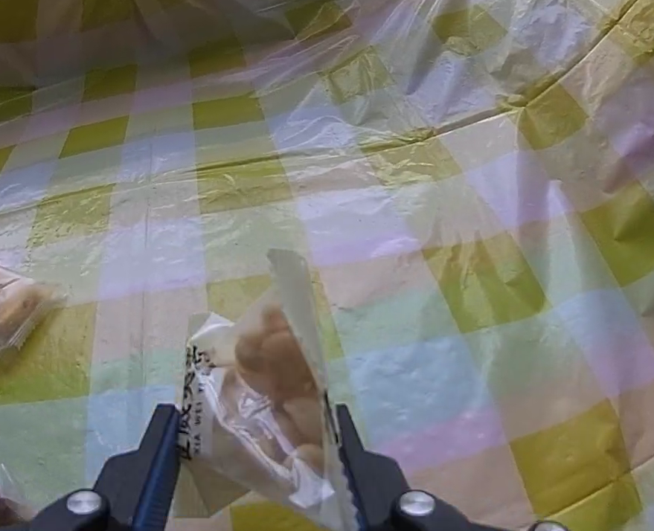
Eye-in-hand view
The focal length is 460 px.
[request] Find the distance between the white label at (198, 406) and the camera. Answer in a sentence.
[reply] The range from the camera to the white label at (198, 406) is 4.1 in.
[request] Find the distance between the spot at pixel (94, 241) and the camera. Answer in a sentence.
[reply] The range from the camera to the spot at pixel (94, 241) is 9.4 in.
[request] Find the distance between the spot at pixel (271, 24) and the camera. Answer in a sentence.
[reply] The range from the camera to the spot at pixel (271, 24) is 16.5 in.
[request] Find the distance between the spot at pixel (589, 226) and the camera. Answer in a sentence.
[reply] The range from the camera to the spot at pixel (589, 226) is 9.8 in.
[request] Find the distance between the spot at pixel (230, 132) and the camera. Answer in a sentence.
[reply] The range from the camera to the spot at pixel (230, 132) is 12.9 in.
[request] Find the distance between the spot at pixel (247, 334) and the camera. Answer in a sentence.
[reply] The range from the camera to the spot at pixel (247, 334) is 4.3 in.
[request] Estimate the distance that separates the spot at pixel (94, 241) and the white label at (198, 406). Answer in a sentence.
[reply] The straight-line distance between the spot at pixel (94, 241) and the white label at (198, 406) is 7.0 in.
